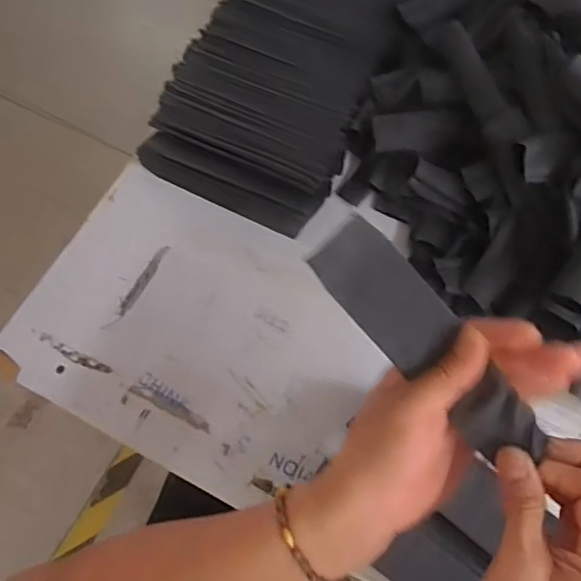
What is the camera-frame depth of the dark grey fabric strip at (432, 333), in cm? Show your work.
Opposite edges: (334, 234), (539, 463)
Physical size parallel to the image plane ≈ 17.4 cm
Size in pixels = √((539 - 334)² + (463 - 234)²) = 307 px
Focal length ≈ 590 px
Distance from the camera = focal length × physical size / size in pixels = 590 × 17.4 / 307 = 33.4 cm
